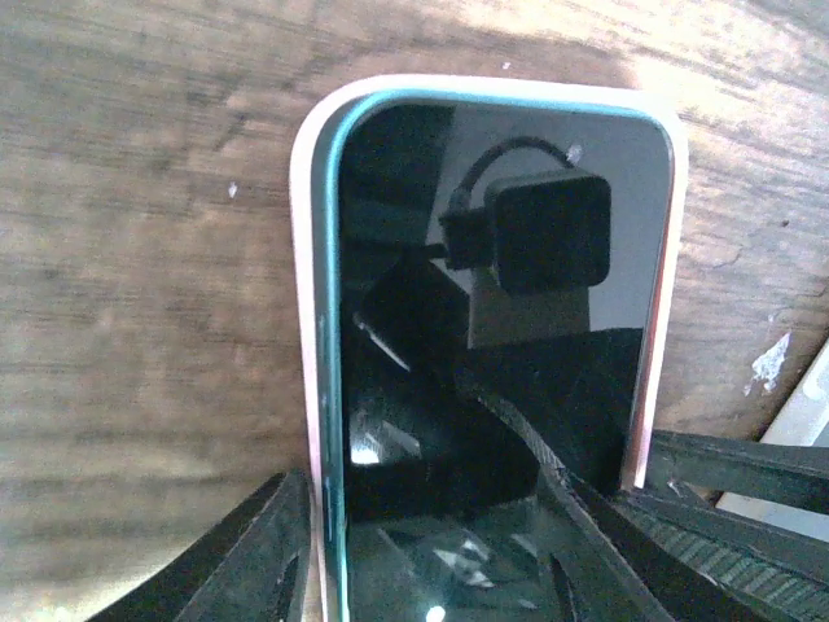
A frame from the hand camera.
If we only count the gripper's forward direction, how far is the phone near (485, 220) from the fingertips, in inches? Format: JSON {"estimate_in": 0.5}
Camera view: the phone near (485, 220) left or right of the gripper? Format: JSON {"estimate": "right"}
